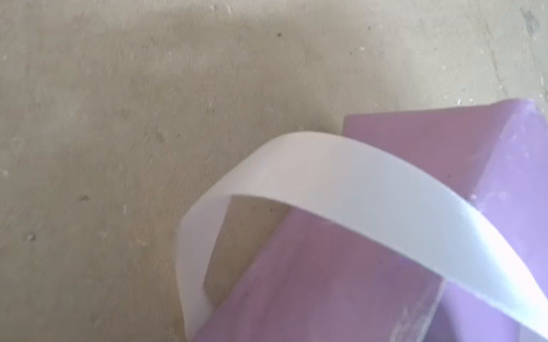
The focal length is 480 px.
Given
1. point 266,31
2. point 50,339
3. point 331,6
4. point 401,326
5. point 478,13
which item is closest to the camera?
point 401,326

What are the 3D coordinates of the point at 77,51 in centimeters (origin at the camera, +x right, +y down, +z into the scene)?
(-6.3, -3.6, 14.4)

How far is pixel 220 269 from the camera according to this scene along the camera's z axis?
0.531 ft

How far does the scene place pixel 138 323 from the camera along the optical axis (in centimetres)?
14.5

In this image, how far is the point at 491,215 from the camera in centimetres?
11.6

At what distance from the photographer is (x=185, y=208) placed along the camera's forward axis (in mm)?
158

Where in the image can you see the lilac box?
(516, 174)

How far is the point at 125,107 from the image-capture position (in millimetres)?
151

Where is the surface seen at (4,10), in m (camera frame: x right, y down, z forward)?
(-0.082, -0.046, 0.134)

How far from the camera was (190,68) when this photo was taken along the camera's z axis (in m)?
0.166

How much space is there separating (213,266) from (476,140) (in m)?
0.088

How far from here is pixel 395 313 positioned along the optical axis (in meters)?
0.103

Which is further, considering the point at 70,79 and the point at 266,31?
the point at 266,31

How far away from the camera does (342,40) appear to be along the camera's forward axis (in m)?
0.209

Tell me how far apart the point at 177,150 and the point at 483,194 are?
92 mm

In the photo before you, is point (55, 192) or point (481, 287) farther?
point (55, 192)

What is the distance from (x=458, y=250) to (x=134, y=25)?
0.385 ft

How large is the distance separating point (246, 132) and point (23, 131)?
7.5 centimetres
